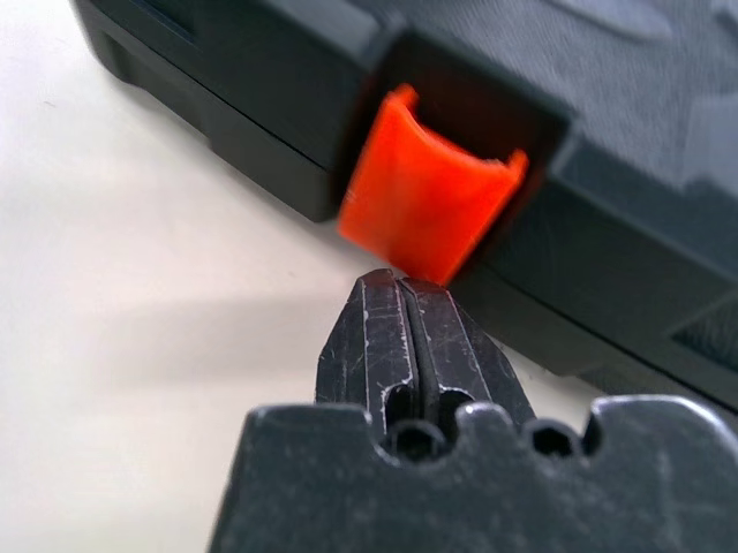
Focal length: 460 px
Do you see an orange latch anywhere? (yes/no)
Yes
Between the spot at pixel (604, 199) and the spot at pixel (196, 65), how far is it? Give it in cm. Use a full sentence.
The spot at pixel (196, 65) and the spot at pixel (604, 199) are 9 centimeters apart.
How distant is the spot at pixel (693, 339) from the spot at pixel (413, 341)? Give it in cm. Use a full sentence.
Going straight from the spot at pixel (413, 341) to the spot at pixel (693, 339) covers 5 centimeters.
